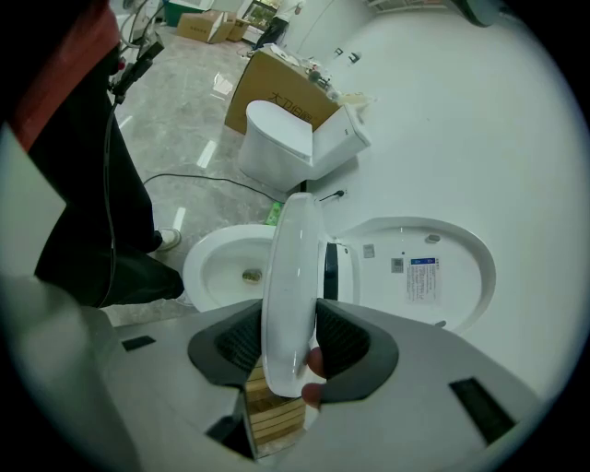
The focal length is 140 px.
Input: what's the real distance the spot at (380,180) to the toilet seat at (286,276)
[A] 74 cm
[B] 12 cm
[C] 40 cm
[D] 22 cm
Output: A
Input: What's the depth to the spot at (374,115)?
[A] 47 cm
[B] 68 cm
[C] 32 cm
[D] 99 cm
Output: B
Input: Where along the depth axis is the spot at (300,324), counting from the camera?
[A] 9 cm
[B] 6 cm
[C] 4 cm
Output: A
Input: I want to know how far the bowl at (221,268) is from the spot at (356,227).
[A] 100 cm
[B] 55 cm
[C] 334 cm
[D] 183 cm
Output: B
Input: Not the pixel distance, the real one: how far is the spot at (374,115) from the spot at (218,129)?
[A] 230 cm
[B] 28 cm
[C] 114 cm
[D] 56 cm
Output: C
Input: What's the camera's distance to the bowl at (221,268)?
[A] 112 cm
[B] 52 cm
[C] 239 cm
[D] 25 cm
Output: B
